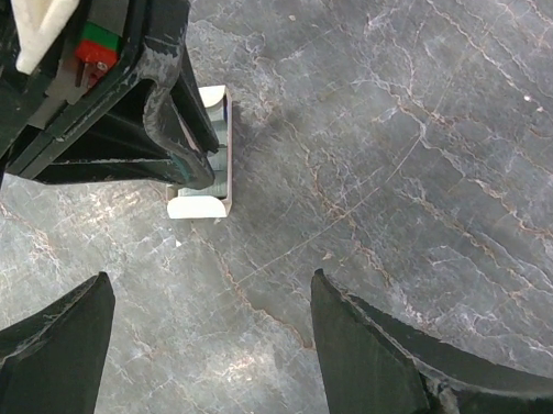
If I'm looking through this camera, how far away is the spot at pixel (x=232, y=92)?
Roughly 24.8 centimeters from the viewpoint.

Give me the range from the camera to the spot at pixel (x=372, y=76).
23.8 centimeters or so.

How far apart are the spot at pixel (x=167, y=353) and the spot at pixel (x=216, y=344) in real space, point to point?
roughly 2.7 centimeters

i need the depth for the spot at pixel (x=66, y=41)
Roughly 9.0 centimeters from the viewpoint.

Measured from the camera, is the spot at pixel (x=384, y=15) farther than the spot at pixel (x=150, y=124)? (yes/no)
yes

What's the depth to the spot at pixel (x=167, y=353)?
It's roughly 23.8 centimeters from the lens.

